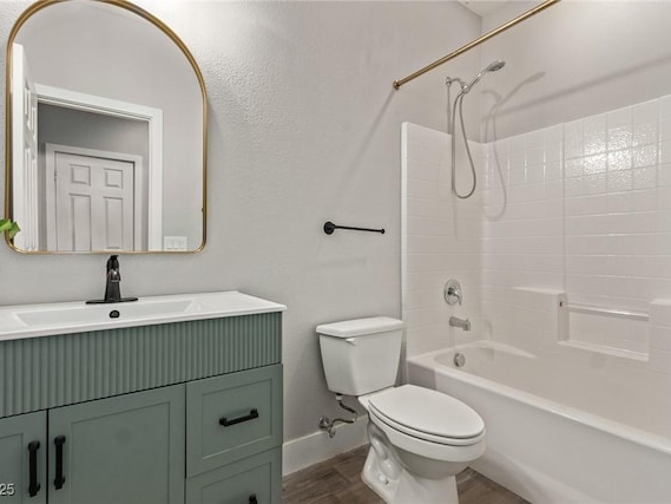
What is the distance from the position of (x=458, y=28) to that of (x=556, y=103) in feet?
2.80

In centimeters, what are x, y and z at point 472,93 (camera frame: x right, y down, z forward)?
(98, -113, 269)

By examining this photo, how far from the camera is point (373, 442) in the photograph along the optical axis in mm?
1675

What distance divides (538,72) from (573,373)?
188cm

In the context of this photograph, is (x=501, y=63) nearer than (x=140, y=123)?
No

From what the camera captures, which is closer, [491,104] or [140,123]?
[140,123]

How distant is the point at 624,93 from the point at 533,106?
49 cm

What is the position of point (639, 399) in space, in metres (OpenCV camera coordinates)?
(1.48, 0.72, 1.85)

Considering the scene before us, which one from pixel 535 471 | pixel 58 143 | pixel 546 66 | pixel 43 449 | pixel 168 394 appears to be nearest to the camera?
pixel 43 449

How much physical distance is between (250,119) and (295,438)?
1541 mm

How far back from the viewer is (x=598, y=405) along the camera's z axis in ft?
6.48

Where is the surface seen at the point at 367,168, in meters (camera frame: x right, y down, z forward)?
(0.18, -0.47, 2.09)

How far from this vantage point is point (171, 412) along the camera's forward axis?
3.59 ft

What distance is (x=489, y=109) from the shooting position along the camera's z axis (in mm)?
2695

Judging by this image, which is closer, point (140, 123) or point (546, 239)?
point (140, 123)

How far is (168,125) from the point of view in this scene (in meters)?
1.50

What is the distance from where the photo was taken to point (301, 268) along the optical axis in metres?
1.85

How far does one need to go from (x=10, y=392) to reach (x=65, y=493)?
30cm

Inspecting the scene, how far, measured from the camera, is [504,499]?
1649 mm

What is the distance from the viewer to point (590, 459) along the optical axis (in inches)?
56.7

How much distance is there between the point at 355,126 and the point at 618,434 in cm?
176

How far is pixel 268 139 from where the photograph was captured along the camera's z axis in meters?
1.73

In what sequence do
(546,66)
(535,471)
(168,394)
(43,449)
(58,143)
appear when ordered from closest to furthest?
(43,449)
(168,394)
(58,143)
(535,471)
(546,66)
